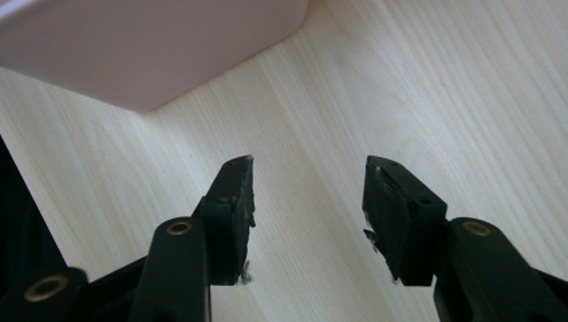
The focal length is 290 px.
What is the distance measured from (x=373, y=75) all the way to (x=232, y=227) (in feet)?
0.57

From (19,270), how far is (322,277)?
21.3 cm

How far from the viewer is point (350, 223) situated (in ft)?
0.67

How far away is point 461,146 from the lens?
206 mm

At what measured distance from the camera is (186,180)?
0.674 feet

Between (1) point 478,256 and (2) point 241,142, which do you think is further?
(2) point 241,142

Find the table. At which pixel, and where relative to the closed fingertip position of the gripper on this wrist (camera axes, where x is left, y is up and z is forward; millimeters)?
(403,81), offset (-77, 63, 95)

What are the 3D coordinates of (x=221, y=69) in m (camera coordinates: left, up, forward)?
(0.042, 0.063, 0.199)

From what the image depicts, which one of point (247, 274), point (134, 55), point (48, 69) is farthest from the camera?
point (247, 274)

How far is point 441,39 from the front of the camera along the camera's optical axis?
0.682 feet

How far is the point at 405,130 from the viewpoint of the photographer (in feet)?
0.68

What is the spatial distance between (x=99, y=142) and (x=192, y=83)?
8.0 cm

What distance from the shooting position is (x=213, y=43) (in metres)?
0.16

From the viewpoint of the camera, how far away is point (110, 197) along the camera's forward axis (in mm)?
205

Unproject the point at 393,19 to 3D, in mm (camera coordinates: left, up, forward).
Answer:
(-79, 101, 208)

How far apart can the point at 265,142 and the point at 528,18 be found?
20.9 cm

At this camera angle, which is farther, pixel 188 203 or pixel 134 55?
pixel 188 203

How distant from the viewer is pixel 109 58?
125 millimetres
